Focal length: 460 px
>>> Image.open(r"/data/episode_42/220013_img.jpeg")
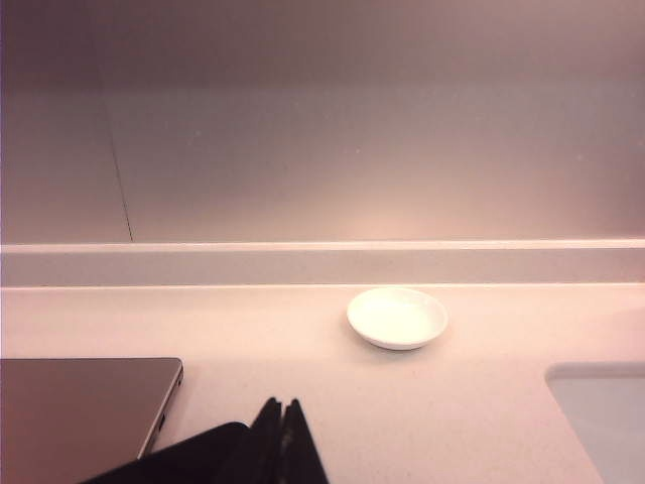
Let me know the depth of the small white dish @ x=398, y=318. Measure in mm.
498 mm
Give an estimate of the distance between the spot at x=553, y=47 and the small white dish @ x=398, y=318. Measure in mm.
323 mm
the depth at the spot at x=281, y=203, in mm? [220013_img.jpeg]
546 mm
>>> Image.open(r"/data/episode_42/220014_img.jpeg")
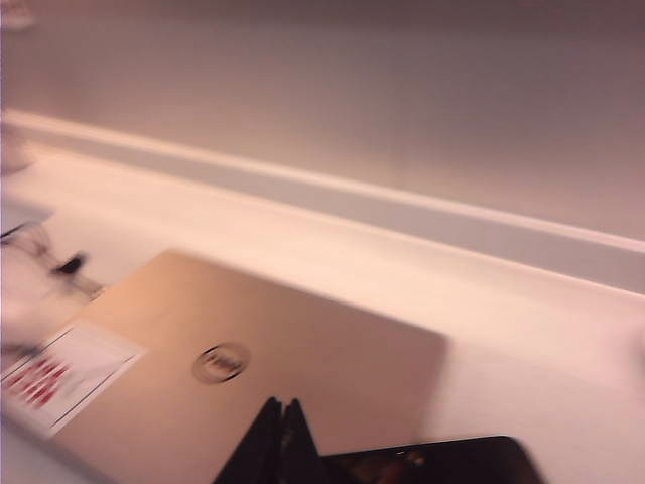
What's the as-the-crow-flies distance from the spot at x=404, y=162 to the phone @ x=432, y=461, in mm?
332 mm
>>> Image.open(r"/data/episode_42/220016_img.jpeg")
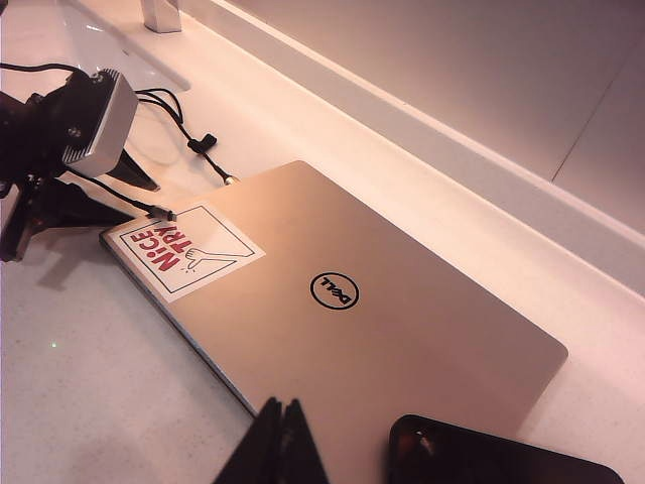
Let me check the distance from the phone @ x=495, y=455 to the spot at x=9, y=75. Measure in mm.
672 mm
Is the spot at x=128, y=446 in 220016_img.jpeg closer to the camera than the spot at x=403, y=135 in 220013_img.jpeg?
yes
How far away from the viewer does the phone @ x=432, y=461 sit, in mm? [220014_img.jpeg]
301 mm
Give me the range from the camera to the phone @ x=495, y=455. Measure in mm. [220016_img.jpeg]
286 mm
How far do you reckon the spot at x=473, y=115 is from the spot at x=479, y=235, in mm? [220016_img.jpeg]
150 mm
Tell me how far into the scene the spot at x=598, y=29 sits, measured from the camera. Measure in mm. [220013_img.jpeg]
464 mm
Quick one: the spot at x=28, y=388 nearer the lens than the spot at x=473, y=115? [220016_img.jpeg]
yes
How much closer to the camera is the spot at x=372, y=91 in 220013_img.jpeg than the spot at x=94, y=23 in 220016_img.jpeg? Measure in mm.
254 mm
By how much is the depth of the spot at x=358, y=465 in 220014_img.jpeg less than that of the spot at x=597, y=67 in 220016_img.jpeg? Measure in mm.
145 mm
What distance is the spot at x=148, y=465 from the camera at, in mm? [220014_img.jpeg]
308 mm
